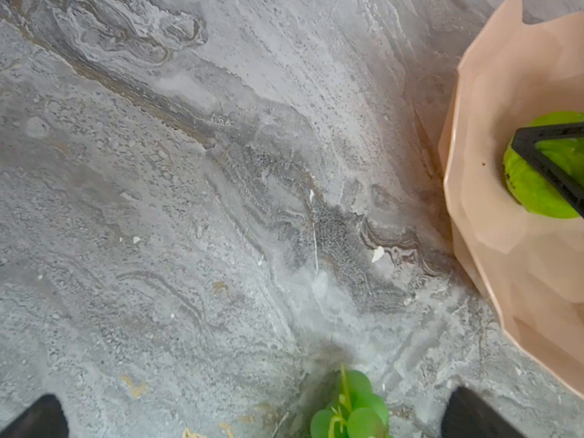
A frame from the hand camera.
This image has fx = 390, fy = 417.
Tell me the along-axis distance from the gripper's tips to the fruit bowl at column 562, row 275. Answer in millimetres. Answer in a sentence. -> The fingertips would draw even with the fruit bowl at column 562, row 275 after a forward move of 180mm.
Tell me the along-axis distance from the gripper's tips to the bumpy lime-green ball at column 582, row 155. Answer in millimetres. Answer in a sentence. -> The fingertips would draw even with the bumpy lime-green ball at column 582, row 155 after a forward move of 165mm.
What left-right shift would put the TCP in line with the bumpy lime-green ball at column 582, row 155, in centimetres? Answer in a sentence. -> Lining my fingers up with the bumpy lime-green ball at column 582, row 155 takes a sideways move of 20.7cm right.
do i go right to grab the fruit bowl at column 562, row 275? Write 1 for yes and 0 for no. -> 1
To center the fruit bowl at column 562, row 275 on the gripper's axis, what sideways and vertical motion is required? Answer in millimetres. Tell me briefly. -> You'd move 241mm right and 106mm down.
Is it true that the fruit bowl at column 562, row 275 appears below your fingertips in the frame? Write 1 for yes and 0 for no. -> 0.
